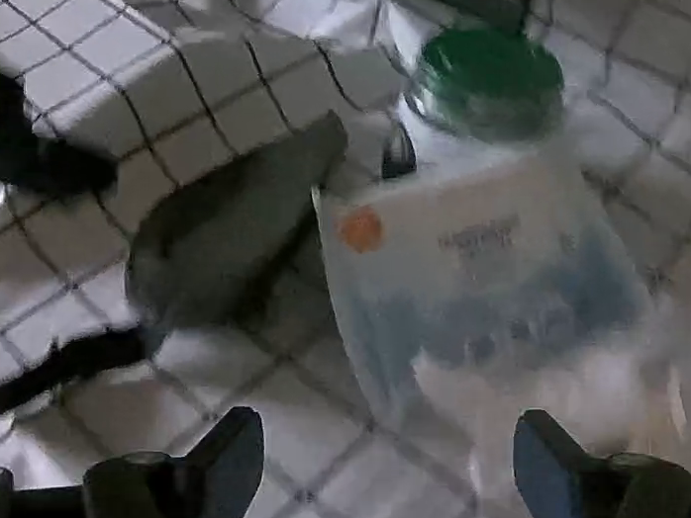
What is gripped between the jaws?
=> Nothing, they're apart
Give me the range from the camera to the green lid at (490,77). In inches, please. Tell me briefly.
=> The z-distance from the camera to the green lid at (490,77) is 12.1in.
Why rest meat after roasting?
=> Resting lets the meat hold on to more of its juices when it is sliced.
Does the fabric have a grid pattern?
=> Yes, dark lines on white
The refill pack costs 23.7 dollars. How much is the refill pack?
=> 23.7 dollars
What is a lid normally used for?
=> Closing a container
